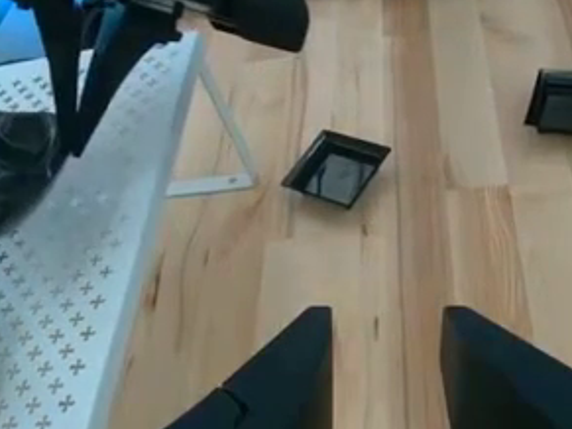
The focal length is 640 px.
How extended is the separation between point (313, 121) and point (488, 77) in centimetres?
14.9

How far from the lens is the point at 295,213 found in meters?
0.479

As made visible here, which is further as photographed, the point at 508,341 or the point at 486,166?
the point at 486,166

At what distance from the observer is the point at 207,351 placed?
0.425m

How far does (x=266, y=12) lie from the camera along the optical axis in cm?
29.9

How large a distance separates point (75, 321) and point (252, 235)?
0.203 metres

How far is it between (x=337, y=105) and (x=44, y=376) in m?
0.345

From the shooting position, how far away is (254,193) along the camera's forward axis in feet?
1.657

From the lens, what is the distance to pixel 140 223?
318mm

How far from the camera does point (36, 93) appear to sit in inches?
16.58

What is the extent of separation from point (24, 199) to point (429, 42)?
1.266 ft

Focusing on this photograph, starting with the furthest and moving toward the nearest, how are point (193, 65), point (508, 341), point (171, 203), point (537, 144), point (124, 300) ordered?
point (171, 203), point (537, 144), point (193, 65), point (124, 300), point (508, 341)

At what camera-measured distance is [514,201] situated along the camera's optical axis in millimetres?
429

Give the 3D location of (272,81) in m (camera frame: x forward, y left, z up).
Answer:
(0.590, 0.011, 0.122)

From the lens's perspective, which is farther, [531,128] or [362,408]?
[531,128]

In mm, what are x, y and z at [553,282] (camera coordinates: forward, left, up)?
(383, -166, -42)

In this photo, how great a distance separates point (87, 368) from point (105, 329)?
0.061ft

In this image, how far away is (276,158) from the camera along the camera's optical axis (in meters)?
0.523

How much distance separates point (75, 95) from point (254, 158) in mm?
240

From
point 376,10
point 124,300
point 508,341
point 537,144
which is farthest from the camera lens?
point 376,10

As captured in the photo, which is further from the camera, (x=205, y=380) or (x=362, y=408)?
(x=205, y=380)

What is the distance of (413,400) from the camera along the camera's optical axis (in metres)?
0.362

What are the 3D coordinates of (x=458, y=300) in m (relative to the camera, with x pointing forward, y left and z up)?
(0.395, -0.110, -0.054)
